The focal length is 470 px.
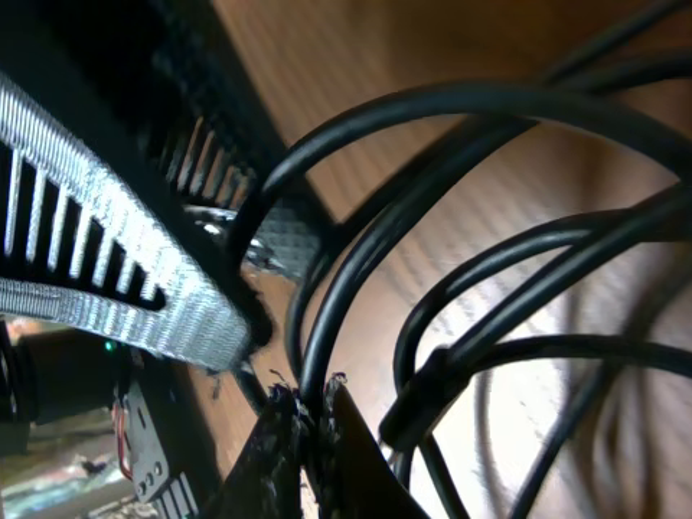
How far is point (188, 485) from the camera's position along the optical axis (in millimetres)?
288

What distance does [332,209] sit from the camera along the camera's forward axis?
0.207 meters

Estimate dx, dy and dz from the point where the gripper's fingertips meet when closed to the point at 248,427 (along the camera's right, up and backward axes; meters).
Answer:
(-0.048, -0.064, -0.175)

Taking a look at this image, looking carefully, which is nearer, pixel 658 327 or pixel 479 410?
pixel 658 327

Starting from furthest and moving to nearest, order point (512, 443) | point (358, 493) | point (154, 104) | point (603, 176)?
point (512, 443) > point (603, 176) > point (154, 104) > point (358, 493)

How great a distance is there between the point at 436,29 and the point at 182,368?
0.268 meters

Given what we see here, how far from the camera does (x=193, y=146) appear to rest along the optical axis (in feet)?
0.370

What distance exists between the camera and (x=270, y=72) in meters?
0.228

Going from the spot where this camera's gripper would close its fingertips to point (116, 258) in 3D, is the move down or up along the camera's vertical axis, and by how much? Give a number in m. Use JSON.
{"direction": "up", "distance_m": 0.035}

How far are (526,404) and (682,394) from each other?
0.041 meters

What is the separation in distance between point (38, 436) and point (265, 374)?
0.178 meters

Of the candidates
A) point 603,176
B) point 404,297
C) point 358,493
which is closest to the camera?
point 358,493

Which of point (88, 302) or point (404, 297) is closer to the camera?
point (88, 302)

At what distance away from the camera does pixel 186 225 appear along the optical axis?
7.1cm

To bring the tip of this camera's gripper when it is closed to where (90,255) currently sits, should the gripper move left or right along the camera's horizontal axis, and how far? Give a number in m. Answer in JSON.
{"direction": "left", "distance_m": 0.033}

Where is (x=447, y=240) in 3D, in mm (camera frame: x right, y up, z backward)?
(35, 7, -169)

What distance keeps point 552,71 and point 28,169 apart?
13.4 cm

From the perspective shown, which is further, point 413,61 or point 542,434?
point 413,61

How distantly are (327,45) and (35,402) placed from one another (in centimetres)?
28.1

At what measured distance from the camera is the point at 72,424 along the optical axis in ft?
1.009

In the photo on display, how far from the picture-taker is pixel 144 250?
0.069m

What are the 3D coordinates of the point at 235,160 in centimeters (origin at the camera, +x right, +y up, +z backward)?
(-2.7, 2.4, -11.0)

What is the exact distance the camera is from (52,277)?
7.7cm

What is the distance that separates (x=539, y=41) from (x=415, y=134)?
4.9cm

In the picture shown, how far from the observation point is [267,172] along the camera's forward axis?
0.104 meters

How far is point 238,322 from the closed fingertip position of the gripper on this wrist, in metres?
0.034

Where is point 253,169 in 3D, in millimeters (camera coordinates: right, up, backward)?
(-22, 21, -109)
